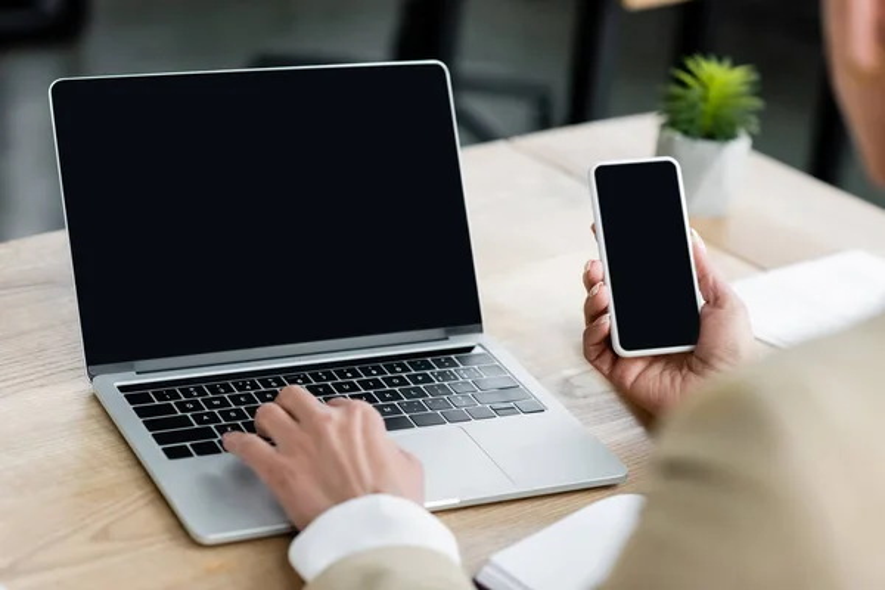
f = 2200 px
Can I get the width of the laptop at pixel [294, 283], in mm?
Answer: 344
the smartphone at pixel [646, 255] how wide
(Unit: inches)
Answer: 2.5
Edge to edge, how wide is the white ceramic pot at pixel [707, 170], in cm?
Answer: 8.4
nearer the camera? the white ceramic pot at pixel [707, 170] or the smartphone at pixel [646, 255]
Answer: smartphone
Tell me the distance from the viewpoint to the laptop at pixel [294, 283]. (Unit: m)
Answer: 1.555
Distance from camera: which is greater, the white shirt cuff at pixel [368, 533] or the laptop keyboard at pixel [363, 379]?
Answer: laptop keyboard
